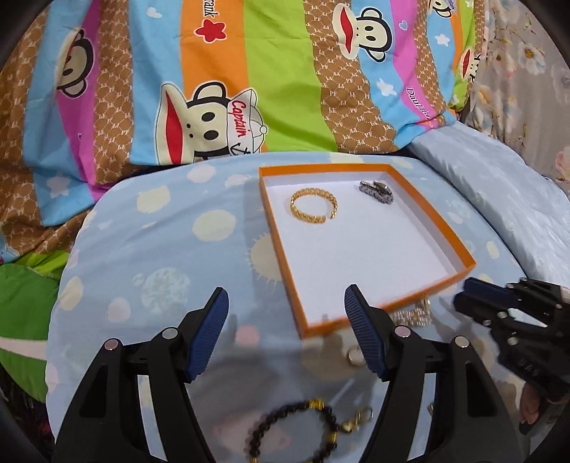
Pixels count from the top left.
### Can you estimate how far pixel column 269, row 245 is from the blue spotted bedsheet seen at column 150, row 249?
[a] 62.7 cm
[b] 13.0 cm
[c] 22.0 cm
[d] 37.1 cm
[b]

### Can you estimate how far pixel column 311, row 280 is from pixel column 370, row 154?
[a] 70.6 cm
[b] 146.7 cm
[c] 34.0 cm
[c]

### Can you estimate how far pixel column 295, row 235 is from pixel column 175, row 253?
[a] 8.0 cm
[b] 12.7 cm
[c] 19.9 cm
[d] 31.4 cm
[b]

